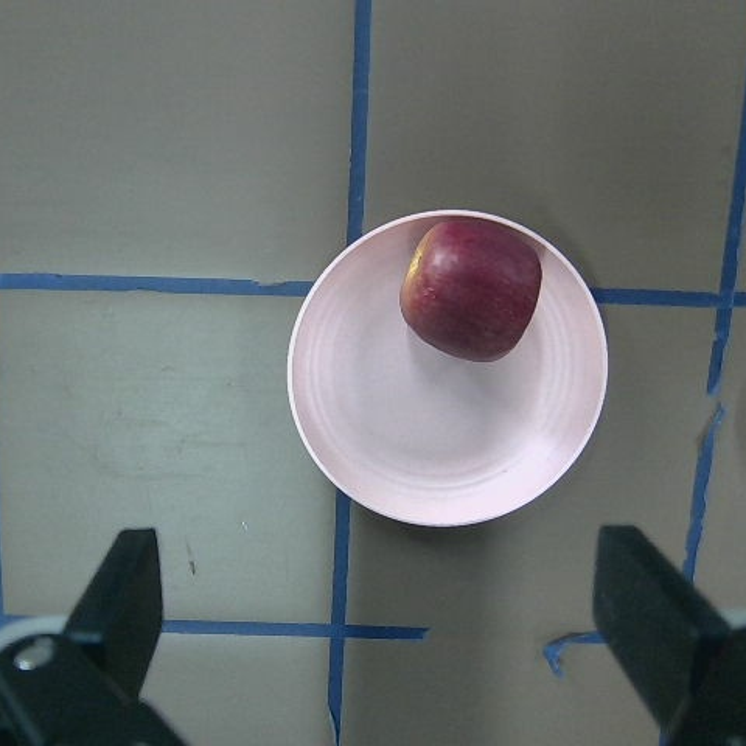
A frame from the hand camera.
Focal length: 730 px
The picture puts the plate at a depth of 18.8 inches.
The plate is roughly 7.8 inches across.
